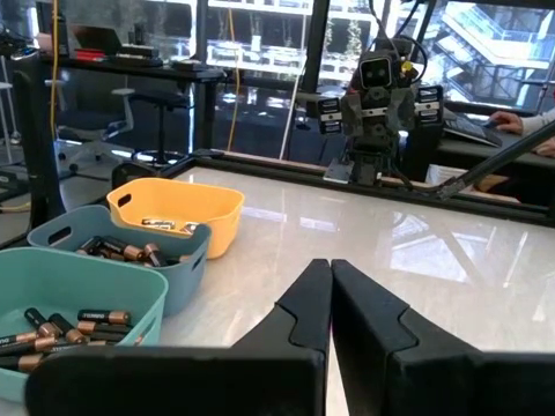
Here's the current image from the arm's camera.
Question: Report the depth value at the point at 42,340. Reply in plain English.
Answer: From where the picture was taken, the point at 42,340 is about 0.289 m away.

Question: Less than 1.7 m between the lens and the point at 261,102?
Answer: no

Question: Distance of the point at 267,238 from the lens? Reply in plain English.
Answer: The range from the camera to the point at 267,238 is 0.520 m.

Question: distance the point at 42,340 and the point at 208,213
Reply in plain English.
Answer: distance from the point at 42,340 to the point at 208,213 is roughly 0.266 m

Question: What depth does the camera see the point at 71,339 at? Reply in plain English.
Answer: Looking through the camera, the point at 71,339 is about 0.295 m away.

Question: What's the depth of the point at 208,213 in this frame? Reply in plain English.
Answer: The camera sees the point at 208,213 at a depth of 0.522 m.

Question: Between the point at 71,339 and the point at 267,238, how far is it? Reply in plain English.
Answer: The 3D distance between the point at 267,238 and the point at 71,339 comes to 0.277 m.

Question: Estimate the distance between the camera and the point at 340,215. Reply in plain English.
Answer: Along the camera's viewing axis, the point at 340,215 is 0.625 m out.

